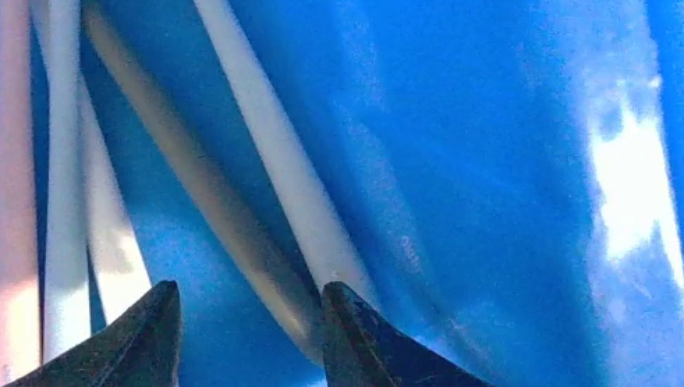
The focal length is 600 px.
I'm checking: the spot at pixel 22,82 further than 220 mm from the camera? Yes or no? no
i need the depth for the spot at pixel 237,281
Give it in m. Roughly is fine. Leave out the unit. 0.17
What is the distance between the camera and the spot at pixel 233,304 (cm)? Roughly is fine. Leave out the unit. 17
